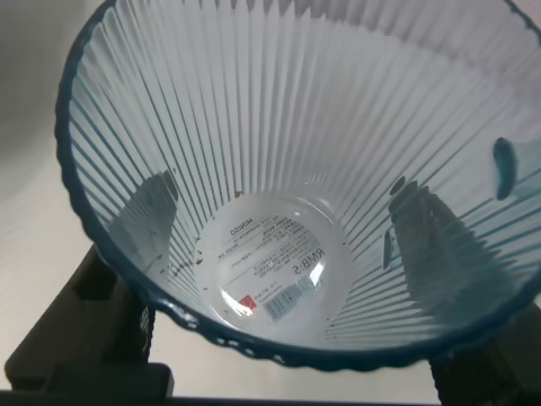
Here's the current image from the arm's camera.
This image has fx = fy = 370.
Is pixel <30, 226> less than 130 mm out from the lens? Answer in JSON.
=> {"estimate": false}
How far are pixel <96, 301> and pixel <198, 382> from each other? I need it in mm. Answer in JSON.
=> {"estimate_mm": 183}
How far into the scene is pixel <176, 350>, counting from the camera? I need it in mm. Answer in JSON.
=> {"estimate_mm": 229}
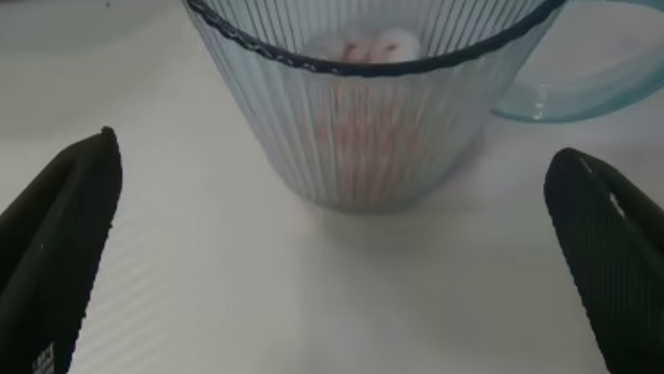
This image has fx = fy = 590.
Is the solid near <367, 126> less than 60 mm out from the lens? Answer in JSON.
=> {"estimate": false}
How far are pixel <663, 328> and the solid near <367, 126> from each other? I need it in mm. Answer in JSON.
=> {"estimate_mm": 61}
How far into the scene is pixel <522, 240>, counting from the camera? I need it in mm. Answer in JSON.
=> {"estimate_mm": 199}
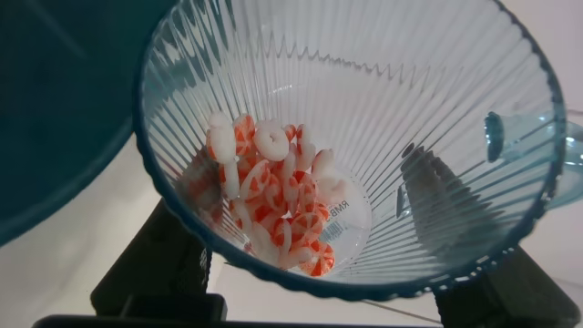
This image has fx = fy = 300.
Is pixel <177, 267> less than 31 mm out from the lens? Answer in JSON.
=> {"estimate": false}
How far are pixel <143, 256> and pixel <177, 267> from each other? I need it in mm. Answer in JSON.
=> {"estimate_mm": 9}
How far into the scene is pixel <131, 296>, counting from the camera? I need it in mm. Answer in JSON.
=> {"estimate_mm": 64}
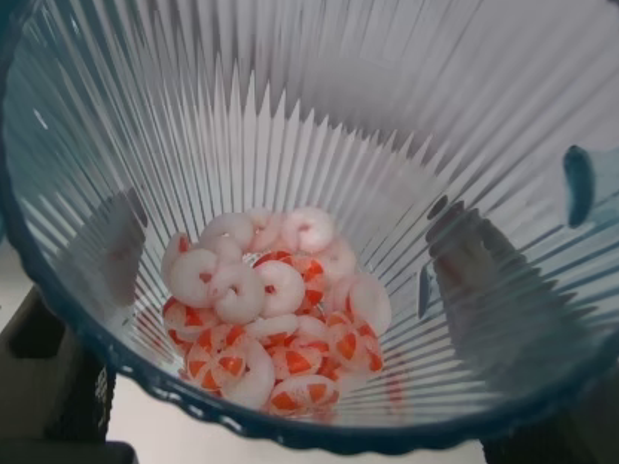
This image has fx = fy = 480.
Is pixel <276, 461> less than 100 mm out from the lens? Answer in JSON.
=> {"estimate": false}
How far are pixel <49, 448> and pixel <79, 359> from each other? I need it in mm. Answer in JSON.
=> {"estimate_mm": 17}
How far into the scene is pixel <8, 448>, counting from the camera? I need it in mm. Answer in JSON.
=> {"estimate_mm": 58}
